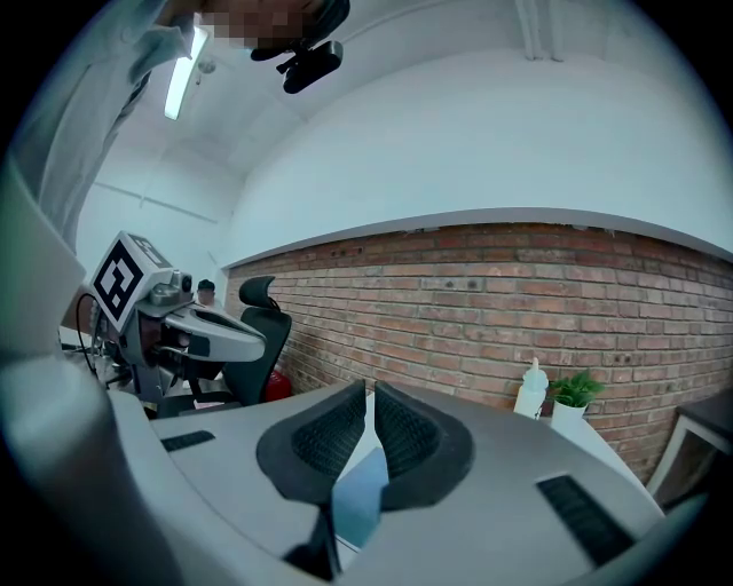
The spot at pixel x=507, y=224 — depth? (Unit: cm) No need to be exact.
Around 55 centimeters.
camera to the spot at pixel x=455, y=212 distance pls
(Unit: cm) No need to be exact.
Maybe 55 centimeters.
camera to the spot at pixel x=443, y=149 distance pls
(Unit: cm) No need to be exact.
The spot at pixel x=443, y=149 sits about 59 centimeters away.
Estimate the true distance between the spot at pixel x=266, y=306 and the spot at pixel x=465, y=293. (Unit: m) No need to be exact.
Around 0.96 meters, point to point.
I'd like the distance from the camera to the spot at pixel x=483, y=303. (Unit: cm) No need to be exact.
About 57 centimeters from the camera.
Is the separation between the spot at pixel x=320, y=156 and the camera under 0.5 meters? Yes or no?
no
